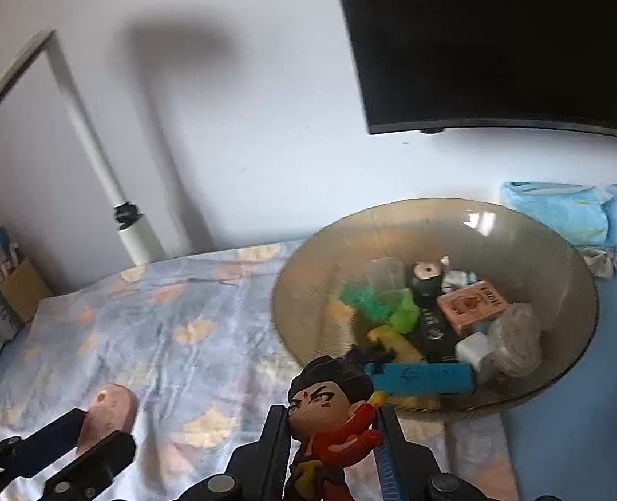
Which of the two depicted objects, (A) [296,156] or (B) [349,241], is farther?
(A) [296,156]

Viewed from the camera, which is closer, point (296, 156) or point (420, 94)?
point (420, 94)

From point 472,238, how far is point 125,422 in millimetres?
344

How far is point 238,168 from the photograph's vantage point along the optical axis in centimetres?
47.3

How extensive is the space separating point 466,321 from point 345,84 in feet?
0.99

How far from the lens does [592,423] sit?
17.7cm

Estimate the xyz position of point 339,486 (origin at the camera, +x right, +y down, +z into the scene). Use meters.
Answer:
(0.009, 0.069, 0.087)

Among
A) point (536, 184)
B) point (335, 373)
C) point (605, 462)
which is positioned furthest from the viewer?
point (536, 184)

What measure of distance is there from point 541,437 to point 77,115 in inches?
22.92

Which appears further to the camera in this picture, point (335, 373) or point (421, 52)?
point (421, 52)

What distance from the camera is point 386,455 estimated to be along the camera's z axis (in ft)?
0.27

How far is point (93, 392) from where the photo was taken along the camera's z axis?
1.123 ft

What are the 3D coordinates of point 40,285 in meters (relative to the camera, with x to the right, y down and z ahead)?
(-0.566, 0.039, 0.586)

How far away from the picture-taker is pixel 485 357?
0.23 m

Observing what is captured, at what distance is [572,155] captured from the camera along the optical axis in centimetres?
37.3

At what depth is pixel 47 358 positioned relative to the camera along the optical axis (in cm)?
43.8

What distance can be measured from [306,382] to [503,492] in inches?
6.74

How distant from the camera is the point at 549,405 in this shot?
0.668 feet

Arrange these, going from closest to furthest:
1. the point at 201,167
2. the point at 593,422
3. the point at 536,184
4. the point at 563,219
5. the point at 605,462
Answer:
1. the point at 605,462
2. the point at 593,422
3. the point at 563,219
4. the point at 536,184
5. the point at 201,167

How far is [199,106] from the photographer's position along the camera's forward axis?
42.9 cm

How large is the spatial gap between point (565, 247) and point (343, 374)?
25.8 cm

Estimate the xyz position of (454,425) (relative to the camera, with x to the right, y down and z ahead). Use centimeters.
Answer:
(10.7, 12.3, 21.6)

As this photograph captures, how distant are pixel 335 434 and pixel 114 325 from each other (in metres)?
0.43
